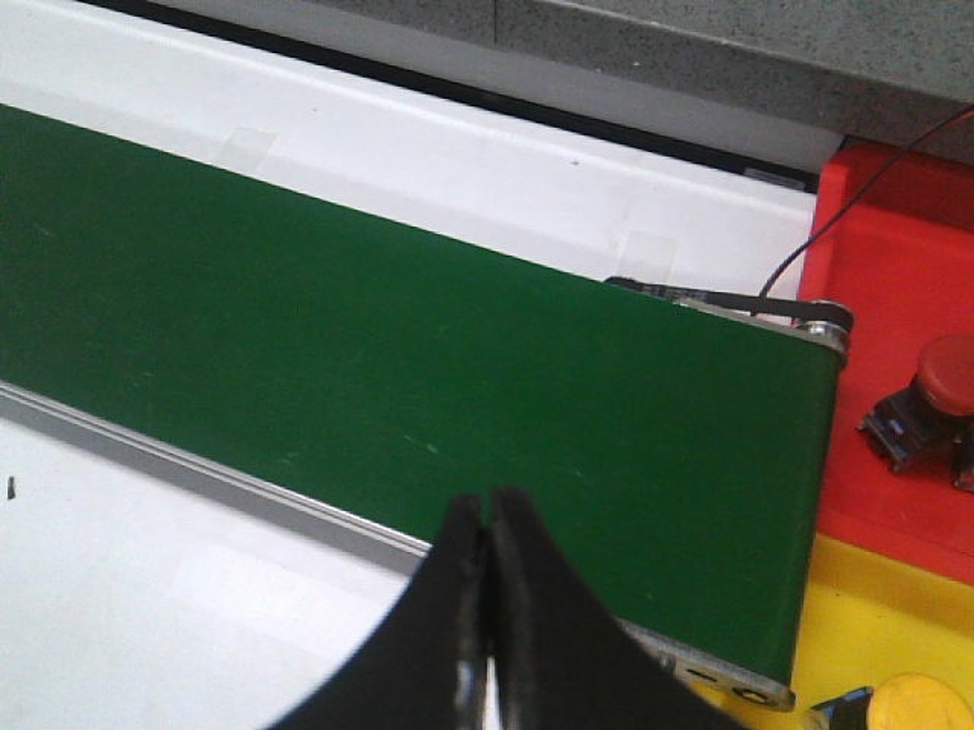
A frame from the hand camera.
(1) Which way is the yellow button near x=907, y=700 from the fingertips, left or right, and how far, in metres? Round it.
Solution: Measured left/right from the fingertips, the yellow button near x=907, y=700 sits 0.14 metres to the right.
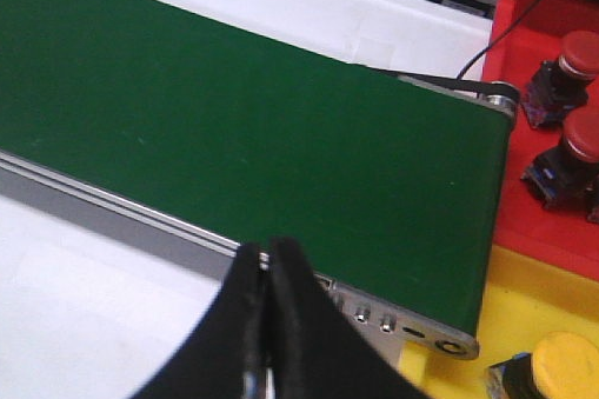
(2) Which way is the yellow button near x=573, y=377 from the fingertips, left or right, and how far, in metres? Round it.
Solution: Measured left/right from the fingertips, the yellow button near x=573, y=377 sits 0.14 metres to the right.
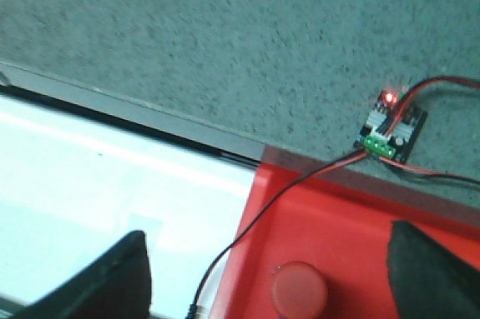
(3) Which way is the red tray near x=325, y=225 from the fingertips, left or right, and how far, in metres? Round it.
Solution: Measured left/right from the fingertips, the red tray near x=325, y=225 sits 0.05 metres to the right.
